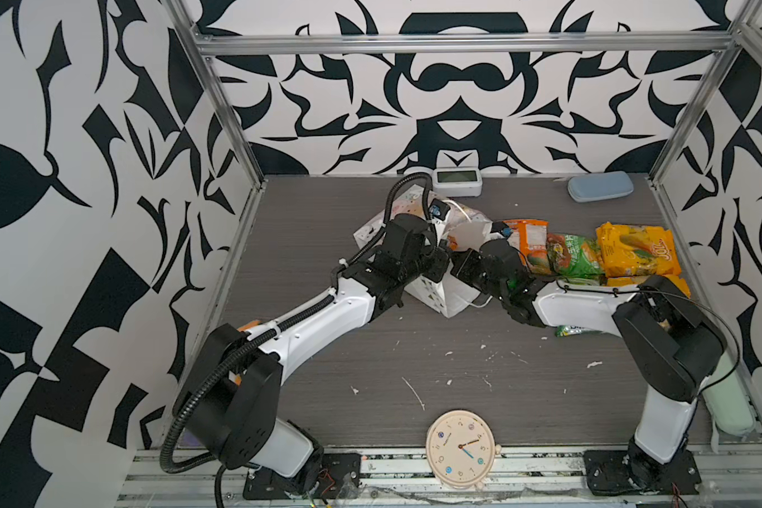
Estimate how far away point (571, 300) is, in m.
0.620
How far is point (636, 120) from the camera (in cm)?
114.8
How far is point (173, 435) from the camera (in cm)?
37.9
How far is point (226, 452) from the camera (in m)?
0.431
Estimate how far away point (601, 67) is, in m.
1.028
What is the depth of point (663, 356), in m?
0.488
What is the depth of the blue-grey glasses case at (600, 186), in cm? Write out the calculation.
Actual span ≈ 18.6 cm
Endpoints: (567, 189), (633, 184)
Apparent span = √((633 - 567)² + (189 - 184)²) = 66 px
Focal length ≈ 420 px
Depth = focal length × actual span / apparent span = 420 × 18.6 / 66 = 118.4 cm
